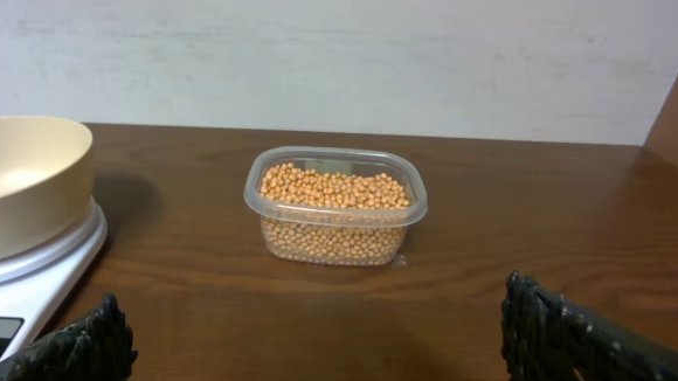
Placing a thin print of this photo face up on a lightbox and looking down, which side would the bowl at 12,161 appear on: left or right?
A. right
B. left
B. left
Which side of the bowl at 12,161 would you tap to send it toward the middle of the picture, right or left?
A. left
B. right
A. left
